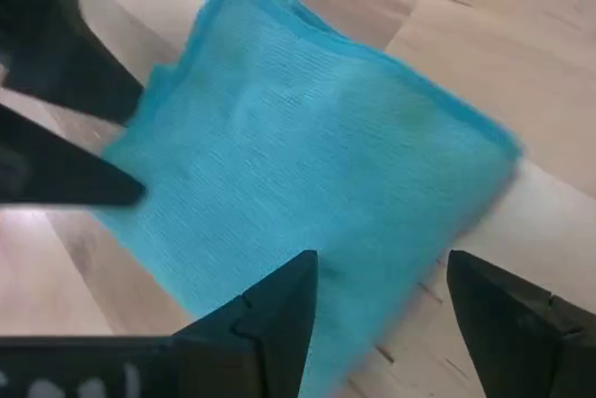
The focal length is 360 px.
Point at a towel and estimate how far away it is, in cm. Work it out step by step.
Position in the image: (299, 149)
Endpoints: (190, 312), (384, 54)
Apparent size = √((384 − 190)² + (312 − 54)²) = 323 px
True size ≈ 12.6 cm
Distance from the camera = focal length × true size / apparent size = 360 × 12.6 / 323 = 14.0 cm
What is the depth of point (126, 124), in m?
0.184
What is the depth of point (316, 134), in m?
0.138
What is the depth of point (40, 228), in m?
0.221
